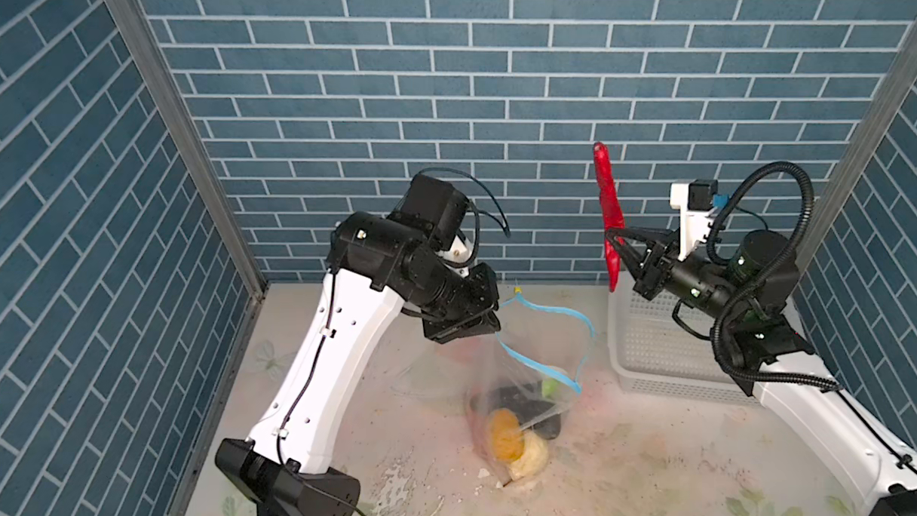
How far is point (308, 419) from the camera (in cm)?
47.9
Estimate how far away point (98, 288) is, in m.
0.776
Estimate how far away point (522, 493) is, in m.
0.929
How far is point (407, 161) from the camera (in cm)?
103.5
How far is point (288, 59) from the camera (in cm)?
89.2
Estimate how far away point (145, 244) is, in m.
0.885
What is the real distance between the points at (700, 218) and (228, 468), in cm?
55.9
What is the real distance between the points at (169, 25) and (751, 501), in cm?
119.4
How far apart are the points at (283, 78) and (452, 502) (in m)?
0.750
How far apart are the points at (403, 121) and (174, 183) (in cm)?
41.5
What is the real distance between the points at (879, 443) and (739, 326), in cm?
18.6
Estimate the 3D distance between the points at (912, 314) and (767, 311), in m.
0.474
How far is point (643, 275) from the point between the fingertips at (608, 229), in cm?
8.4
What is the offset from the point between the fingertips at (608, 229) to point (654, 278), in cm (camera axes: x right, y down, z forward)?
4.1, 7.1, -6.7
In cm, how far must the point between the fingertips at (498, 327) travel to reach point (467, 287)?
11.2
